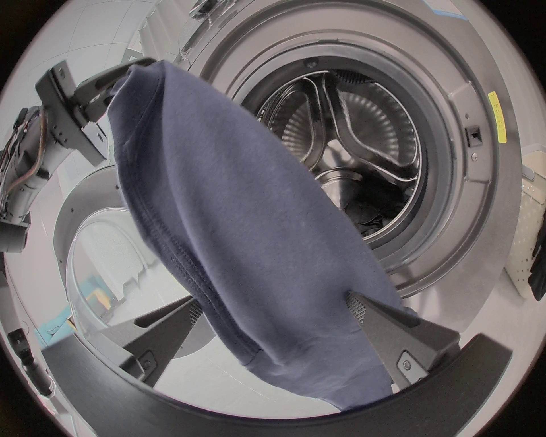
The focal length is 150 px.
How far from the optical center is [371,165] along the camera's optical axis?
35.4cm

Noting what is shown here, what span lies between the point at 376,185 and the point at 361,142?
0.13 metres

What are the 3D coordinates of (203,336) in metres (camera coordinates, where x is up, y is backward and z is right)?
(-0.269, -0.257, -0.158)

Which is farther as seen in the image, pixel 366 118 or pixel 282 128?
pixel 282 128

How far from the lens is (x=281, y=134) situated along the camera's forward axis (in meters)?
0.45

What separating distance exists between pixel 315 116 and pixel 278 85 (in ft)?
0.81

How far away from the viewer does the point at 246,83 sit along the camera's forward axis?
14.0 cm

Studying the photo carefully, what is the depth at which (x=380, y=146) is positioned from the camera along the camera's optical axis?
32.2cm

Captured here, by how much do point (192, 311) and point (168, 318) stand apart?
0.02m

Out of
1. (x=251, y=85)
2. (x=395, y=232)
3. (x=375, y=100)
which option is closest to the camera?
(x=251, y=85)

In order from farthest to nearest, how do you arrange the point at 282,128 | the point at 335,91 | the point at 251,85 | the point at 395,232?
the point at 282,128
the point at 335,91
the point at 395,232
the point at 251,85

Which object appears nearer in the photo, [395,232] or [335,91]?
[395,232]

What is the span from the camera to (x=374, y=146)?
329 mm

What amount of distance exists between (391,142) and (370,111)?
99 mm

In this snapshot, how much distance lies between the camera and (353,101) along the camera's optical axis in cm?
29.9

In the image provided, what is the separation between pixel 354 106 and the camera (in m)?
0.30

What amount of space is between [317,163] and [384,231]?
0.29 m

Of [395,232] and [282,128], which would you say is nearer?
[395,232]

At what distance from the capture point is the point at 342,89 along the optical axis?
0.30 m

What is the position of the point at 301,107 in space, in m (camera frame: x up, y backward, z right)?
(0.332, -0.376, 0.084)

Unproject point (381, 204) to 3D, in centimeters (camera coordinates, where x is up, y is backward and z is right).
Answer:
(3.2, -32.0, 27.1)

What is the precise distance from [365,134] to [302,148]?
0.615ft

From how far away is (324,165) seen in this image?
418 mm
